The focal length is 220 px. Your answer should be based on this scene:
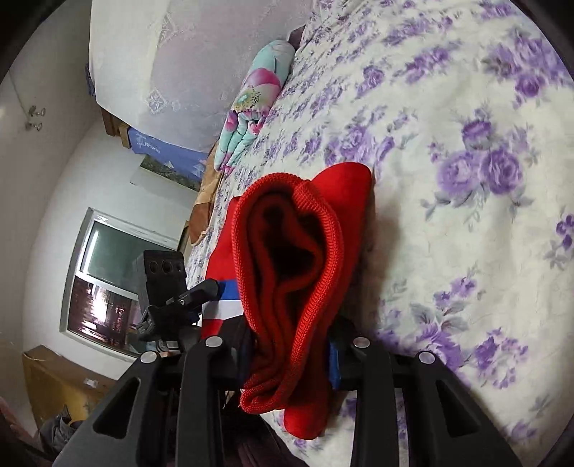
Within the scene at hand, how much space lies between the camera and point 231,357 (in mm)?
69

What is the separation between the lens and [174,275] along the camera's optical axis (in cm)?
28.0

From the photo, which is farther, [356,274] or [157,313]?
[157,313]

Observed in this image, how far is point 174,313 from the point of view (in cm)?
18.8

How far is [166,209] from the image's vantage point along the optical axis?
5.667 ft

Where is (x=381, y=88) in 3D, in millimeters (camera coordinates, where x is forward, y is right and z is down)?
(134, 75, -126)

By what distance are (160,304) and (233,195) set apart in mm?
396

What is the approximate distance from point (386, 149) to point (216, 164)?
83.2cm

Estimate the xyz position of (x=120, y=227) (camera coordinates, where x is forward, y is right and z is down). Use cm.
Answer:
(154.0, -149.2, -15.0)

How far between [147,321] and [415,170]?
0.880ft

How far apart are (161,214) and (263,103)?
1.61 m

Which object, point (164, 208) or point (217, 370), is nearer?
point (217, 370)

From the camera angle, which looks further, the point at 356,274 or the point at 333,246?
the point at 356,274

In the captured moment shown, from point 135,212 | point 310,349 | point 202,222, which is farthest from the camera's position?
point 135,212

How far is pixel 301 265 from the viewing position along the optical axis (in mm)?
90

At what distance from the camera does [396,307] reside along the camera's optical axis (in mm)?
80

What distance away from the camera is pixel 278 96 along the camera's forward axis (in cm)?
51.8

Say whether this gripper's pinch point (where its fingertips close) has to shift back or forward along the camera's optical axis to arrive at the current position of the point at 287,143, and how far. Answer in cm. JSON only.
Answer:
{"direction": "forward", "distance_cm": 18.8}

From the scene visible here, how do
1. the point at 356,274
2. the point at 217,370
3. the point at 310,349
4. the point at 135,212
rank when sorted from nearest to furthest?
the point at 217,370
the point at 310,349
the point at 356,274
the point at 135,212

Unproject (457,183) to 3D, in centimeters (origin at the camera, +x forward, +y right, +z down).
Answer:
(6.9, 6.9, -2.5)

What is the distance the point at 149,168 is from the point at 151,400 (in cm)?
216.0

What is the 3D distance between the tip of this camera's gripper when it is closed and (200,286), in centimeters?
10.8

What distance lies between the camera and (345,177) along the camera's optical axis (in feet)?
0.37

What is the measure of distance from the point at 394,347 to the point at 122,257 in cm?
212.9

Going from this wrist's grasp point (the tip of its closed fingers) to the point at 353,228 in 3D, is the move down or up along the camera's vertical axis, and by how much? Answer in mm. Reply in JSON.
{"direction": "up", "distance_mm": 44}

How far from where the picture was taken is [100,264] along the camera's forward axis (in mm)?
1447

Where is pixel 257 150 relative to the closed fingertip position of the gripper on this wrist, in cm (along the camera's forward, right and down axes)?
(32.2, -6.9, -24.3)
